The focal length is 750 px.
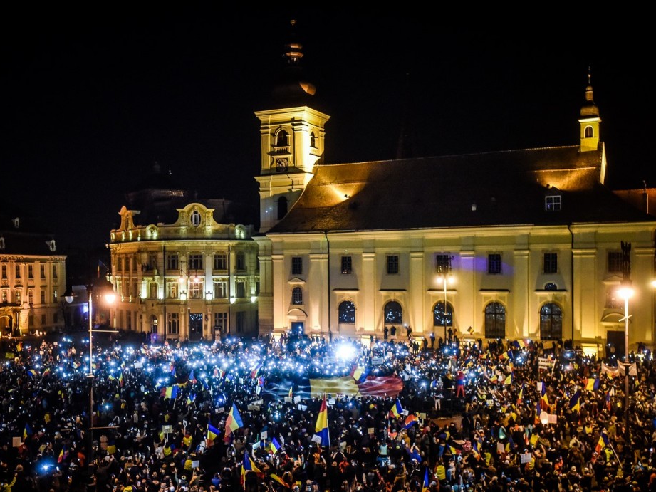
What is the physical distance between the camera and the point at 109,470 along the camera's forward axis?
1824 centimetres

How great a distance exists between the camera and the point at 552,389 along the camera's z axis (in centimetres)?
2470

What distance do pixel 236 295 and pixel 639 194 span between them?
2913 cm

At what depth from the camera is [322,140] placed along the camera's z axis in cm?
5299

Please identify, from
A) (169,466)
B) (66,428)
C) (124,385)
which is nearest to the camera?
(169,466)

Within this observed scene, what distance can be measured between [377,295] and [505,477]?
29467 millimetres

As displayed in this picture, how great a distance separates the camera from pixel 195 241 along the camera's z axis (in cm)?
5648

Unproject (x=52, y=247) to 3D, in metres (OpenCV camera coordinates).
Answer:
(-24.00, 0.12, 64.85)

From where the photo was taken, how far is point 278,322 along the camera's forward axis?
48981 millimetres

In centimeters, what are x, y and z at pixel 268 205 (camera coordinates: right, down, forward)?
(-411, -282, 5220)

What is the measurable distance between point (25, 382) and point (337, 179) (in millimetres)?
27645

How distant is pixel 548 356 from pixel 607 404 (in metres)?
8.18

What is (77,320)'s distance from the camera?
226 ft

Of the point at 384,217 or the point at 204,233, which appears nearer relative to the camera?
the point at 384,217

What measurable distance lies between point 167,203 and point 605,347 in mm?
35189

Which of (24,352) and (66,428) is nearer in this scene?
(66,428)

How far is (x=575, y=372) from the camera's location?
2817cm

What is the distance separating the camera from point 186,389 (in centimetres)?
2597

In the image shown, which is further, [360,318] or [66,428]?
[360,318]

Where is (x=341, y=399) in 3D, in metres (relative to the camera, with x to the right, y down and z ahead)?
(0.45, 5.17, 25.36)

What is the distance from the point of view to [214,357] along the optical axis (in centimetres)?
3307

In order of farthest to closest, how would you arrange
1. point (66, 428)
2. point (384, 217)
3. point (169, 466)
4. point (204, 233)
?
point (204, 233) > point (384, 217) > point (66, 428) > point (169, 466)

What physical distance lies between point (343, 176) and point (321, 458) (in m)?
33.3
